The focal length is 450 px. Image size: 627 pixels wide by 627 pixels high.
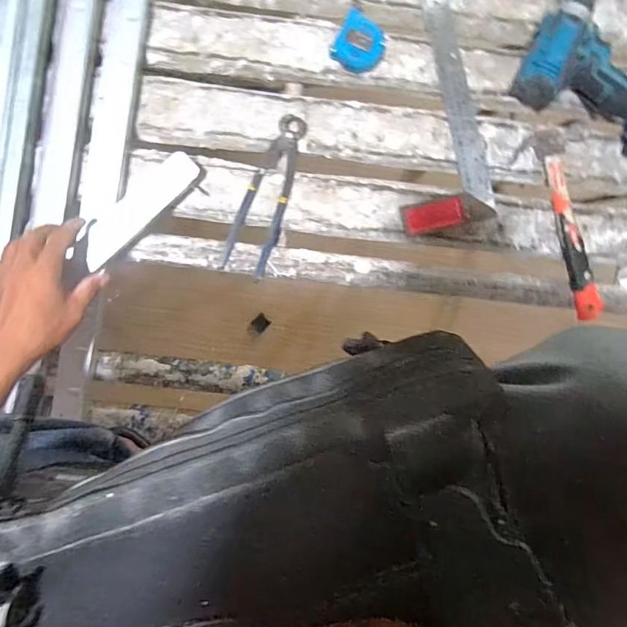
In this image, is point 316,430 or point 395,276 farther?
point 395,276

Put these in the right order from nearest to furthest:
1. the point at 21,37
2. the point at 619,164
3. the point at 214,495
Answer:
the point at 214,495
the point at 21,37
the point at 619,164

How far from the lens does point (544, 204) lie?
58.4 cm

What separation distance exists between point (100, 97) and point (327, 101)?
0.930 ft

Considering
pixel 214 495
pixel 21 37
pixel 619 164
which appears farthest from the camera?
pixel 619 164

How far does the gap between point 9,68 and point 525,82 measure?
621mm

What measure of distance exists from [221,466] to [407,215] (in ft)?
1.53

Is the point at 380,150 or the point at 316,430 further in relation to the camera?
the point at 380,150

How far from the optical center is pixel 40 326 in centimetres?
43.1

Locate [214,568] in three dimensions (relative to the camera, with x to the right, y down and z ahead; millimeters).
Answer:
(-37, 95, 180)

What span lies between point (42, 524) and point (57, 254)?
373mm

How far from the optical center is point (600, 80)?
0.53m

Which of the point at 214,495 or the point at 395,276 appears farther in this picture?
the point at 395,276

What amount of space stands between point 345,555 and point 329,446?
43mm

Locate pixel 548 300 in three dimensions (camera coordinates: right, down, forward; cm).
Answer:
(31.8, -2.1, 60.8)

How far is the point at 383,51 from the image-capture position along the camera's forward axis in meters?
0.55

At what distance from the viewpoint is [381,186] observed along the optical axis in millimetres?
579

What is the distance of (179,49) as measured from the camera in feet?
1.78

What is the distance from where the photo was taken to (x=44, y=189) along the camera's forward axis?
0.53 meters

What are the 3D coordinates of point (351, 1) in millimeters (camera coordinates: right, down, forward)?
(50, -410, 545)

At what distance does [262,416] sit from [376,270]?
16.61 inches

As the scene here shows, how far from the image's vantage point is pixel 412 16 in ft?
1.81

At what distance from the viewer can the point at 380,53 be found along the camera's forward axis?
0.54m
